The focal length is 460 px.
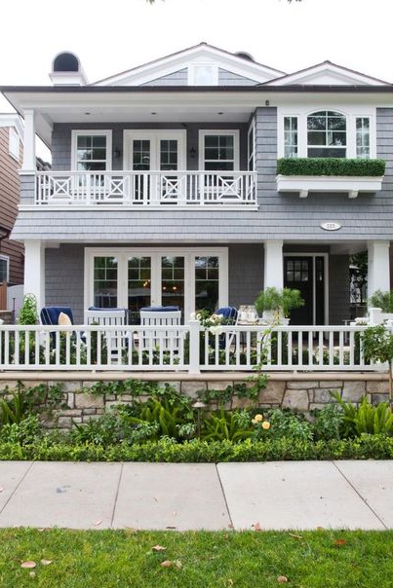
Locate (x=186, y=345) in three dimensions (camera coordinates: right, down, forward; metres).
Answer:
(-0.14, 0.72, 6.43)

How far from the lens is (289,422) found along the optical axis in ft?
18.5

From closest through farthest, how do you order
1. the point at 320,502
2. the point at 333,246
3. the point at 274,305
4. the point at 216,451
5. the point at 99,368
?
the point at 320,502 → the point at 216,451 → the point at 99,368 → the point at 274,305 → the point at 333,246

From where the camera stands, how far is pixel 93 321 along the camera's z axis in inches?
374

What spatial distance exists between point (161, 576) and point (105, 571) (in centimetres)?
35

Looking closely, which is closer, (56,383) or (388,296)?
(56,383)

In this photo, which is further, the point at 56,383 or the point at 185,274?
the point at 185,274

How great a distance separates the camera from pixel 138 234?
10.3 m

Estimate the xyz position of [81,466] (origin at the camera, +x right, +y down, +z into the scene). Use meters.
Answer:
(-1.23, 1.86, 4.88)

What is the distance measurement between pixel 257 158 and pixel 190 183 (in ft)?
5.42

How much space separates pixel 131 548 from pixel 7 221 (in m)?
14.4

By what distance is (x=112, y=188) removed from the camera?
11.0 m

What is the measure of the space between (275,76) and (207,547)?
39.5ft

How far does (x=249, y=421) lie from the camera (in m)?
5.59

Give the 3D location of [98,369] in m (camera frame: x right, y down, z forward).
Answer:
(-1.31, 1.00, 6.06)

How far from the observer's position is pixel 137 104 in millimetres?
10526

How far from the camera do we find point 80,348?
6.14 m

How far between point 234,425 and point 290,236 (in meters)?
5.89

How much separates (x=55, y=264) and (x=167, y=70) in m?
6.06

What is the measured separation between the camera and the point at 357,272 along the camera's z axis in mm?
18402

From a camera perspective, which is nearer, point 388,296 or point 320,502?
point 320,502

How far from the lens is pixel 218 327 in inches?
234

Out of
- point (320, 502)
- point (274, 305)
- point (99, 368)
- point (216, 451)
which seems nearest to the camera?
point (320, 502)
